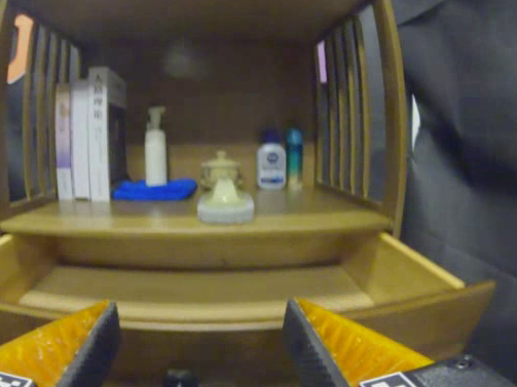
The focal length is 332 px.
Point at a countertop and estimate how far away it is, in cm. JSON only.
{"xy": [303, 218], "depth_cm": 43.4}
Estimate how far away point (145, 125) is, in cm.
71.4
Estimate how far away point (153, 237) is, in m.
0.382
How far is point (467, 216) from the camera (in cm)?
66.2
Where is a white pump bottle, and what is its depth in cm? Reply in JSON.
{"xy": [155, 149], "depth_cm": 67.6}
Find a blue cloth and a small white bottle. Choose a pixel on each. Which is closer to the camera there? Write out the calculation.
Blue cloth: at (165, 192), depth ≈ 58.7 cm
Small white bottle: at (270, 166), depth ≈ 69.1 cm
Compare the depths: 58.7 < 69.1
Closer to the camera: blue cloth
